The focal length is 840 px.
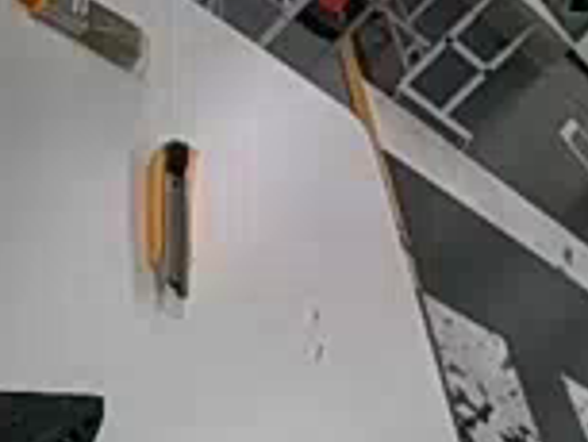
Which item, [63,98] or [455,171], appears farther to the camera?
[455,171]

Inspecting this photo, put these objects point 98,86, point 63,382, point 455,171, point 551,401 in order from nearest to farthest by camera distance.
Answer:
point 63,382 < point 98,86 < point 551,401 < point 455,171

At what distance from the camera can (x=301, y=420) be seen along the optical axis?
53.9 cm

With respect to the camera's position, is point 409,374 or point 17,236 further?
point 409,374

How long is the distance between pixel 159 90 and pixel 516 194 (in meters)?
3.556

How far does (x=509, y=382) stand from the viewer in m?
2.574

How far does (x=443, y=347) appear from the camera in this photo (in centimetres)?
244.5

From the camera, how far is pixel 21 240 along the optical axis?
48.1cm

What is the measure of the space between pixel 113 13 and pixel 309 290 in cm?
28.8

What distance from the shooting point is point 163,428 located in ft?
1.508

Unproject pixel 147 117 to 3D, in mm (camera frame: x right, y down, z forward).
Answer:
(-110, -81, 659)

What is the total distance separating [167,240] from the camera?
0.547 metres

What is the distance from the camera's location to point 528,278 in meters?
3.351

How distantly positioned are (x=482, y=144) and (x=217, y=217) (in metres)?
3.747

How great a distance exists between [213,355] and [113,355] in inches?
2.88

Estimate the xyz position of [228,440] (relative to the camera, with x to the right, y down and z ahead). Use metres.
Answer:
(-0.034, 0.121, 0.485)

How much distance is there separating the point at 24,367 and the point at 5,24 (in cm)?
28.8

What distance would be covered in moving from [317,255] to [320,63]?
2731 millimetres

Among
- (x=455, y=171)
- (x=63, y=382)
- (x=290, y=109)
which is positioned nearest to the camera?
(x=63, y=382)

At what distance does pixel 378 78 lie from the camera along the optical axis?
12.459ft

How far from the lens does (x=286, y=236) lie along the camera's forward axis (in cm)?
67.9

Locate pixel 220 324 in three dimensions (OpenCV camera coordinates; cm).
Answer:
(-4.4, 6.5, 54.8)

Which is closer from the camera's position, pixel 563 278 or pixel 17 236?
pixel 17 236
